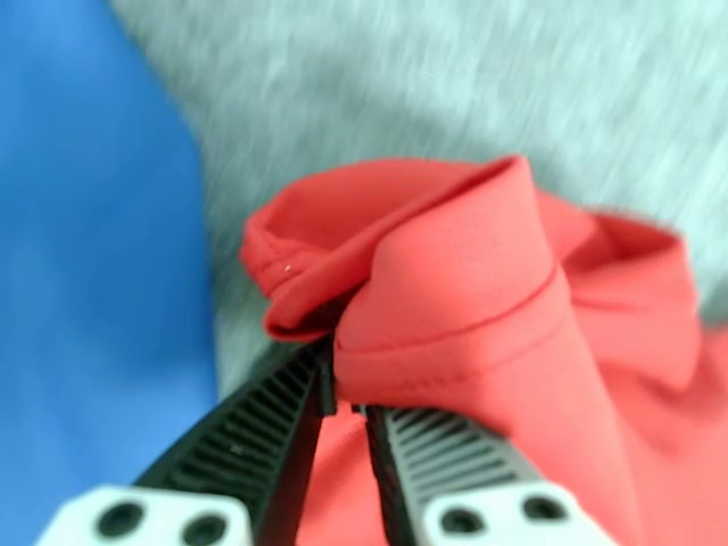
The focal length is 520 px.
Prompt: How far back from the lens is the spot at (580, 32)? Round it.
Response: approximately 16 cm

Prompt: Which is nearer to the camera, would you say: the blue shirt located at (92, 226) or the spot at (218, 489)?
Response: the spot at (218, 489)

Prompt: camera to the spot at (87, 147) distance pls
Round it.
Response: approximately 14 cm

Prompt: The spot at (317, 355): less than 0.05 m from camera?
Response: no

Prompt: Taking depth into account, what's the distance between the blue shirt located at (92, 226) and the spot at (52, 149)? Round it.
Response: approximately 2 cm

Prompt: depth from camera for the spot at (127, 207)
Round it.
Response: approximately 14 cm

